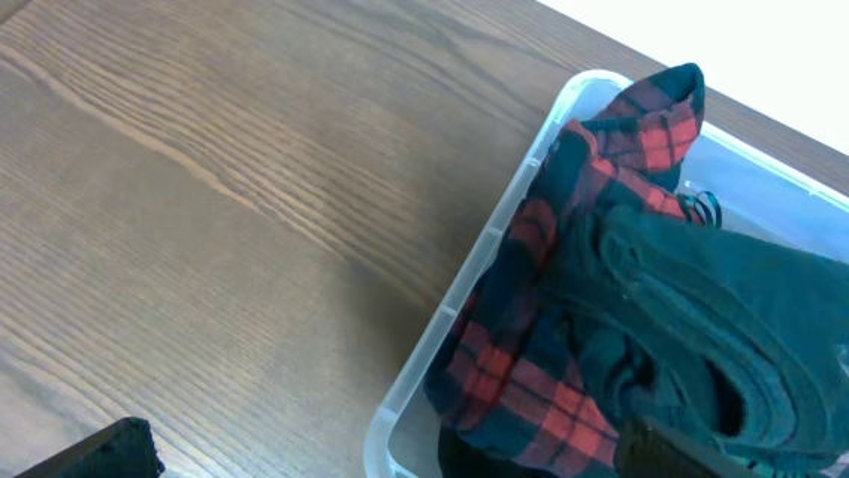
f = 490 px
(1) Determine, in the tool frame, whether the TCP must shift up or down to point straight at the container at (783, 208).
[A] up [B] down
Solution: [B]
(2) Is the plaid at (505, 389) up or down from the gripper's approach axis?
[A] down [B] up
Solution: [A]
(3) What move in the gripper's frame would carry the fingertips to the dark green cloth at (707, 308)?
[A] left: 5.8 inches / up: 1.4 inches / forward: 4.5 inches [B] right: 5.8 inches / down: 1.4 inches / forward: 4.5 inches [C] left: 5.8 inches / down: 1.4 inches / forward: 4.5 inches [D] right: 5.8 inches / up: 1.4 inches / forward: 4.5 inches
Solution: [B]
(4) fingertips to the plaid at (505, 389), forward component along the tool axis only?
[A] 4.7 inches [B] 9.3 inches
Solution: [A]
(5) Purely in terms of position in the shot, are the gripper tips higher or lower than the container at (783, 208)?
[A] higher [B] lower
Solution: [B]
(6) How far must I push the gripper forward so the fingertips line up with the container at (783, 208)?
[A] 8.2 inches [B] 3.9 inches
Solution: [A]
